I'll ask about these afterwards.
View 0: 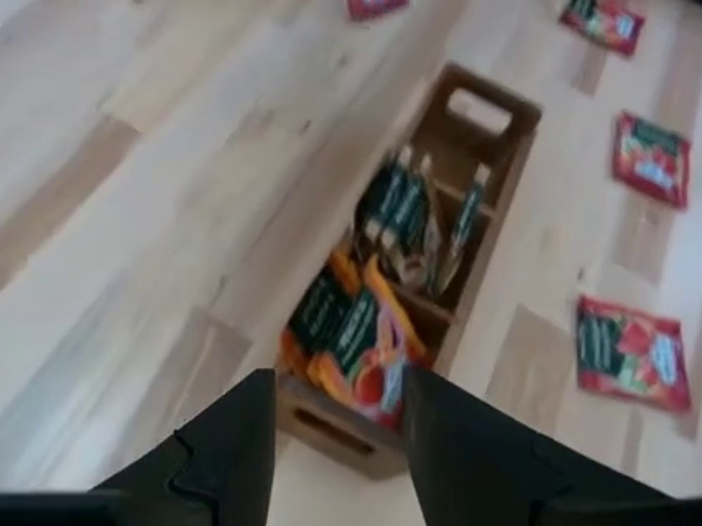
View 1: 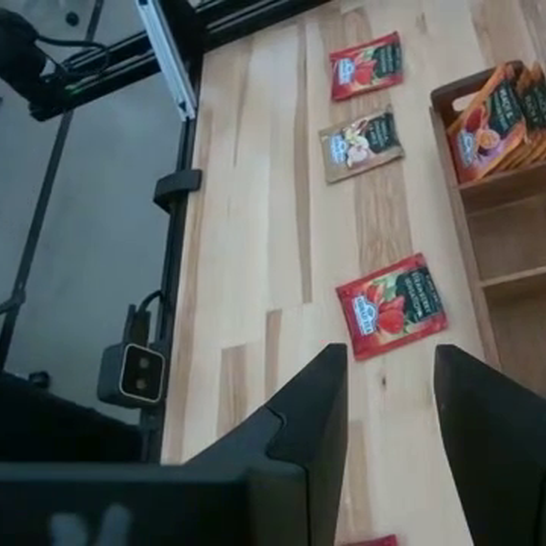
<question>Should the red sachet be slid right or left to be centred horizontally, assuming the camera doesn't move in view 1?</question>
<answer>Left</answer>
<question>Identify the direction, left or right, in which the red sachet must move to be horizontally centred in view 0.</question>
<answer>Left</answer>
